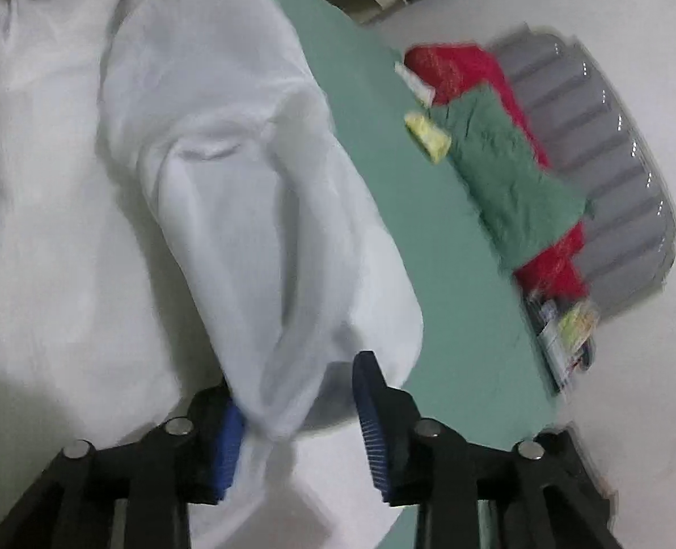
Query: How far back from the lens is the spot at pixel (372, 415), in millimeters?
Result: Depth: 87 millimeters.
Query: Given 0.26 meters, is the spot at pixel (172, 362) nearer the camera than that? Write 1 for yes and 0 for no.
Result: 1
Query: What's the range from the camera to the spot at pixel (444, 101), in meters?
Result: Around 1.152 meters.
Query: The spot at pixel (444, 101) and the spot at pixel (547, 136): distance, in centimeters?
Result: Estimated: 64.0 centimeters.
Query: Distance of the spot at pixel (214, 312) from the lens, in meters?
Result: Estimated at 0.099 meters.
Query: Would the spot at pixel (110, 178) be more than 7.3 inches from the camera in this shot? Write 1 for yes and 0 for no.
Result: 0
